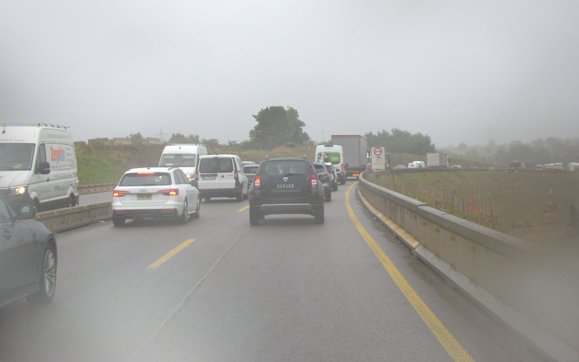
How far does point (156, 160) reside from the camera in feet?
82.7

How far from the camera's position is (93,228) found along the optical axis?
25095 millimetres

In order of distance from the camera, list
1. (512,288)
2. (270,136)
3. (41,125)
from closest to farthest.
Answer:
(512,288)
(270,136)
(41,125)

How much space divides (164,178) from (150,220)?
1.03 metres

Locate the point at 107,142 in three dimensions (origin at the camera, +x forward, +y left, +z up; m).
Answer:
(25.13, 4.26, 0.88)

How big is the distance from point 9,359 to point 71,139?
803 inches

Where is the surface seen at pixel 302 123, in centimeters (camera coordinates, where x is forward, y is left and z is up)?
(3104, -38, 165)

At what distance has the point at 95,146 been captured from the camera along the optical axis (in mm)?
25090

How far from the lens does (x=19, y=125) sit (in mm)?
27882

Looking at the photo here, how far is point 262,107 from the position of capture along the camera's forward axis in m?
25.0

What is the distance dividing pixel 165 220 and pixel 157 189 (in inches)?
30.1

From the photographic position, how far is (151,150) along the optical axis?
25.2 m

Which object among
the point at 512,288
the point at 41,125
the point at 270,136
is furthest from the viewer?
the point at 41,125

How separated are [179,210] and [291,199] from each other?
2.65 metres

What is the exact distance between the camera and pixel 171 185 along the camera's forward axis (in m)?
25.2

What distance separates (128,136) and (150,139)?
526mm

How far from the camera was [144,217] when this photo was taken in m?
25.3

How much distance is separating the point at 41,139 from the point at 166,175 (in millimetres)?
3773

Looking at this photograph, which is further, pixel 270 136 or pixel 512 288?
pixel 270 136

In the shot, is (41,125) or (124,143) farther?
(41,125)

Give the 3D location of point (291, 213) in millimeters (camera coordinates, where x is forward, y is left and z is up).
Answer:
(25790, -40, -768)

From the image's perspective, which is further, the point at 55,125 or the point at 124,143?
the point at 55,125

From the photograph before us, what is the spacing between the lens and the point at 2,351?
8.72 meters
